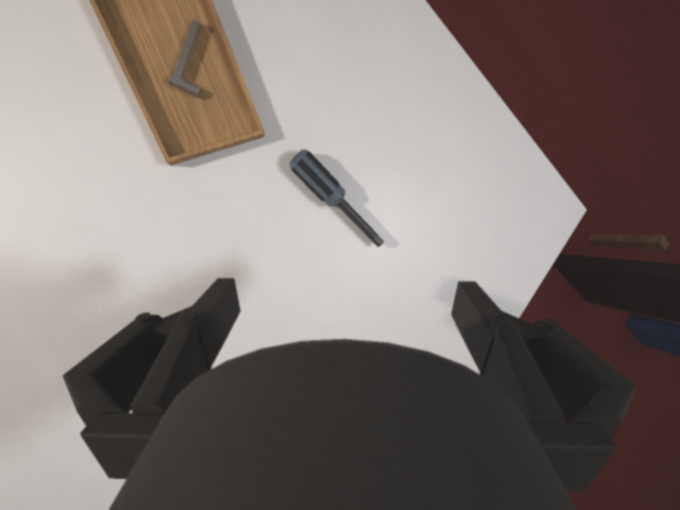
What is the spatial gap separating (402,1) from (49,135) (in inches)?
11.60

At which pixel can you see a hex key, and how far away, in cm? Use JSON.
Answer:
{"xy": [185, 62], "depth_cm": 20.6}

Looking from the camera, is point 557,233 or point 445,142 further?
point 557,233

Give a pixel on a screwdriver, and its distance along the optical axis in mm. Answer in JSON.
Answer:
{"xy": [328, 189], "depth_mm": 235}

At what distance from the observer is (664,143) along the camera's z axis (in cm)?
163.3

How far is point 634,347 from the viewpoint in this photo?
172.3cm

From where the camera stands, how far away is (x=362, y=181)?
10.48 inches

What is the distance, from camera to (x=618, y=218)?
5.154 feet

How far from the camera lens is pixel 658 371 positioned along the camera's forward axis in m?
1.82

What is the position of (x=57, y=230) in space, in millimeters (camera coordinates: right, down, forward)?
(-192, -17, 201)

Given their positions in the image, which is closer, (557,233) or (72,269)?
(72,269)

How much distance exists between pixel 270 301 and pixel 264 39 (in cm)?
20.8

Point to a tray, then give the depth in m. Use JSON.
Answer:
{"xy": [210, 69], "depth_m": 0.218}

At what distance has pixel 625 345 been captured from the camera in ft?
5.55

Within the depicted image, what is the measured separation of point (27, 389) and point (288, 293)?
188mm

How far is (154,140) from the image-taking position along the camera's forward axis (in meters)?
0.21

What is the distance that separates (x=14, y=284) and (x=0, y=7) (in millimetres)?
172

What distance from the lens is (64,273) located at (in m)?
0.20

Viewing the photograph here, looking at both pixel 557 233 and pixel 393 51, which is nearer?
pixel 393 51

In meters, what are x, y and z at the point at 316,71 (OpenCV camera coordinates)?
(-0.020, -0.152, 0.244)
